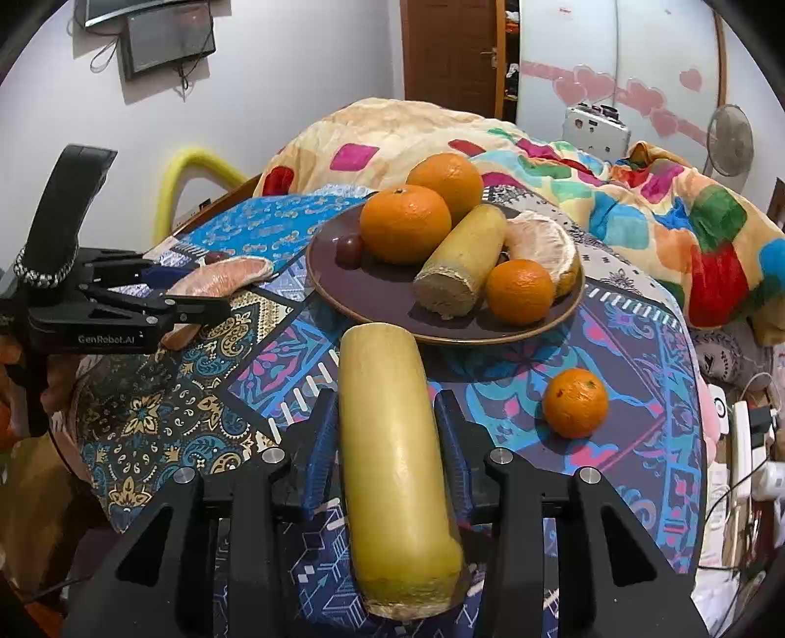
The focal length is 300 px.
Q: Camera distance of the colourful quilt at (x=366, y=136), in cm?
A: Approx. 56.8 cm.
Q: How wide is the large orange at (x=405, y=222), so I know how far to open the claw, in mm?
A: Approx. 60 mm.
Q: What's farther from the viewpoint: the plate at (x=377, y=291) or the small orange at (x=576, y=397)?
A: The plate.
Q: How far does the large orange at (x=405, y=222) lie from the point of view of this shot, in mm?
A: Approx. 179 mm.
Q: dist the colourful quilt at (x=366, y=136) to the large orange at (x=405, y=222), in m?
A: Approx. 0.525 m.
